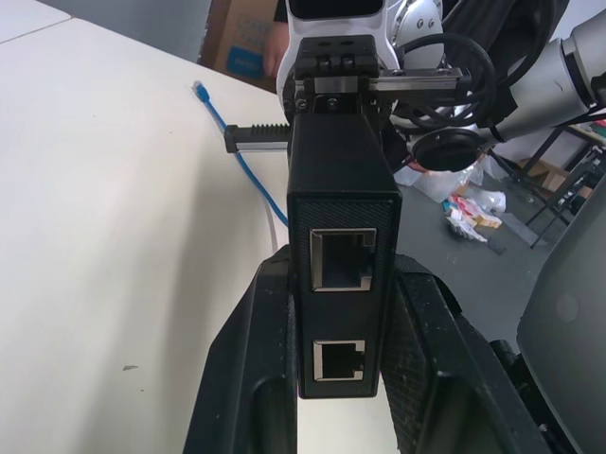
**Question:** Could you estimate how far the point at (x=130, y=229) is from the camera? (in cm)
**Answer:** Its depth is about 25.9 centimetres.

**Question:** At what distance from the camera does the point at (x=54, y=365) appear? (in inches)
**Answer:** 6.9 inches.

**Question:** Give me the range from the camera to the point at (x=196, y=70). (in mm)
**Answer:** That's 566 millimetres.

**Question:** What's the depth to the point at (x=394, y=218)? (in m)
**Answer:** The camera is 0.070 metres from the point at (x=394, y=218).

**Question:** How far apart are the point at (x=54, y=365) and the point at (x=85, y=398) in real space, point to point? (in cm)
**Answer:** About 2.3 centimetres, straight-line.

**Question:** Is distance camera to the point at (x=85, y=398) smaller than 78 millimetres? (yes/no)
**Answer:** No

